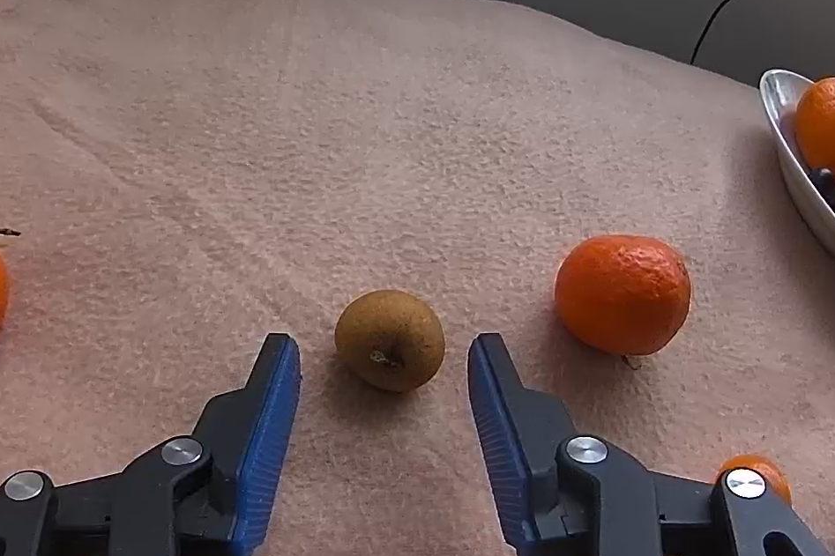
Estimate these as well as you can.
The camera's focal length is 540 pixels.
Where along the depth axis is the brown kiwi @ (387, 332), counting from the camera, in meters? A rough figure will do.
Along the camera's viewing axis, the brown kiwi @ (387, 332) is 0.12 meters out.
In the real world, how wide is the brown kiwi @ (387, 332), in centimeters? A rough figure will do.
In reality, the brown kiwi @ (387, 332) is 3 centimeters wide.
